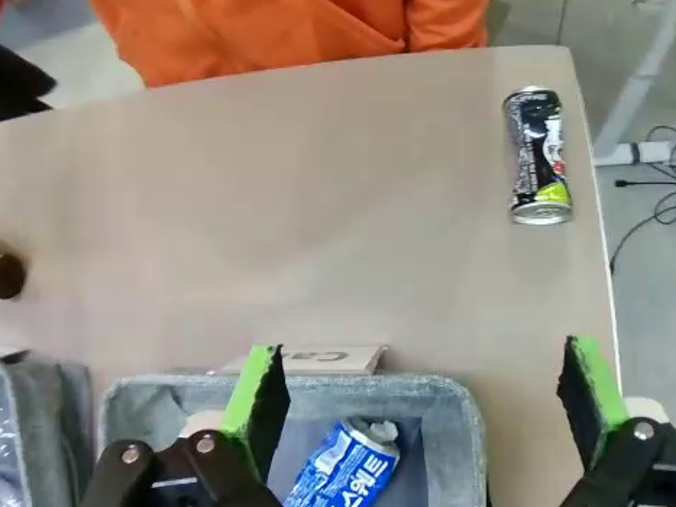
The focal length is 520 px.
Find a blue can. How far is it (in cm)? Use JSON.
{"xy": [339, 470], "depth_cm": 34.0}
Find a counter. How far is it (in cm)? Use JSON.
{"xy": [268, 222], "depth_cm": 46.2}
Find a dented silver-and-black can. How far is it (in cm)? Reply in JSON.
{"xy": [537, 157], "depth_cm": 41.4}
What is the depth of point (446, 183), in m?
0.458
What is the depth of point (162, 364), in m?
0.424
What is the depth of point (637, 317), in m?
1.235
